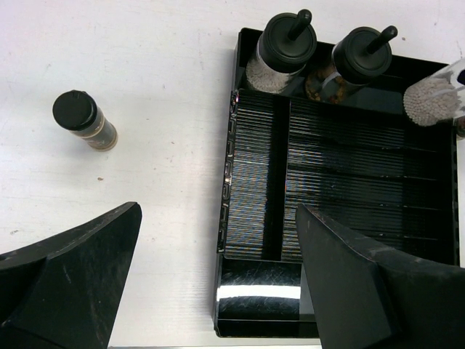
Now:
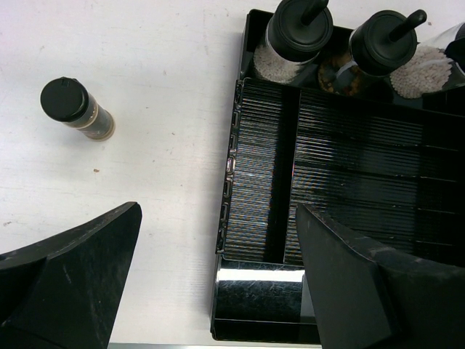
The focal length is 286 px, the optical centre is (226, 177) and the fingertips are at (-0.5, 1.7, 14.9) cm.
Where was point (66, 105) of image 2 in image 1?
[76, 115]
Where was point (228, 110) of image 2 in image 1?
[224, 119]
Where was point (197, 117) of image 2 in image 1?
[195, 127]
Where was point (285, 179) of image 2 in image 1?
[279, 183]
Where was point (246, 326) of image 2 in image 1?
[248, 325]
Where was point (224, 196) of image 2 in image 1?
[224, 198]
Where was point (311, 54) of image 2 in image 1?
[298, 65]
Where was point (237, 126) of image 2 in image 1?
[234, 133]
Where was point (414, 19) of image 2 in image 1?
[387, 33]
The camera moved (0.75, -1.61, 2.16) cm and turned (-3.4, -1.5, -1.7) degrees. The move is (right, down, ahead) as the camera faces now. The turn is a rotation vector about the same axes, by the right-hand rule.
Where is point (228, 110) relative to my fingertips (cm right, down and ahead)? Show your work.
In image 1: (224, 119)
Lens distortion: small
With the camera's turn undone = (224, 119) rotated by (3.4, 1.5, 1.7) degrees = (234, 101)
Parallax in y = 101 - 110 = -9 px, too small to triangulate
Depth by eye ~ 38.1 cm
Right of the camera = (x - centre x) * depth / focal length = (228 - 226) * 38.1 / 286 = 0.3 cm
Down from the camera = (y - centre y) * depth / focal length = (110 - 177) * 38.1 / 286 = -8.9 cm
From the fingertips = (right, down, depth) - fingertips = (0.3, -8.9, 38.1) - (-0.5, 1.7, 14.9) = (0.8, -10.6, 23.2) cm
Between the fingers? no
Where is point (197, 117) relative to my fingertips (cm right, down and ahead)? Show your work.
In image 1: (195, 127)
Lens distortion: small
With the camera's turn undone = (195, 127) rotated by (3.4, 1.5, 1.7) degrees = (204, 109)
Parallax in y = 109 - 117 = -8 px, too small to triangulate
Depth by eye ~ 37.5 cm
Right of the camera = (x - centre x) * depth / focal length = (197 - 226) * 37.5 / 286 = -3.8 cm
Down from the camera = (y - centre y) * depth / focal length = (117 - 177) * 37.5 / 286 = -7.9 cm
From the fingertips = (right, down, depth) - fingertips = (-3.8, -7.9, 37.5) - (-0.5, 1.7, 14.9) = (-3.3, -9.6, 22.6) cm
Between the fingers? no
